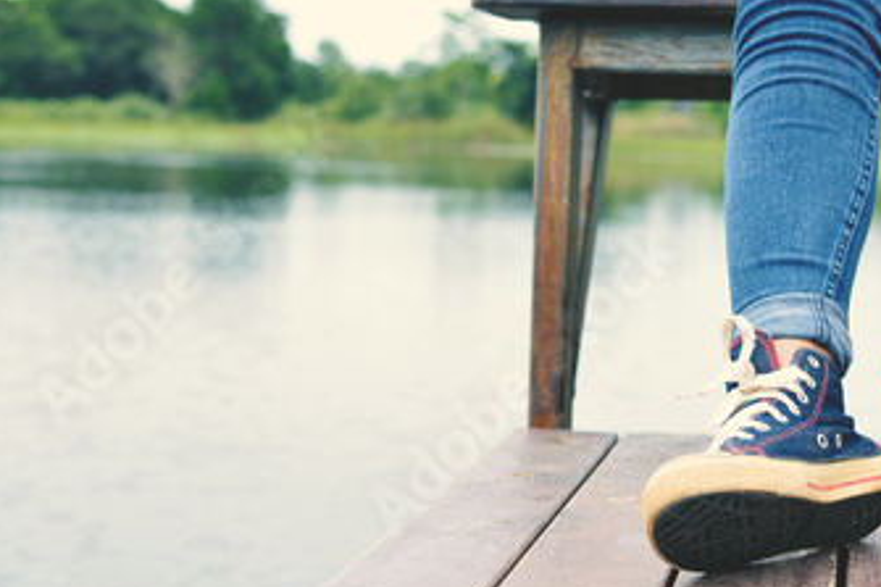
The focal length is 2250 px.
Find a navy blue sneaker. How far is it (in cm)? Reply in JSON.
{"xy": [771, 467], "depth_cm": 174.8}
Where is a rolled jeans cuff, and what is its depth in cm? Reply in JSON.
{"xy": [806, 322], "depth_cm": 183.5}
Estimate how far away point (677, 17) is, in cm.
253.6
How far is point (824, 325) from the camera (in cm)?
184.1
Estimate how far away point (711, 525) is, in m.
1.731
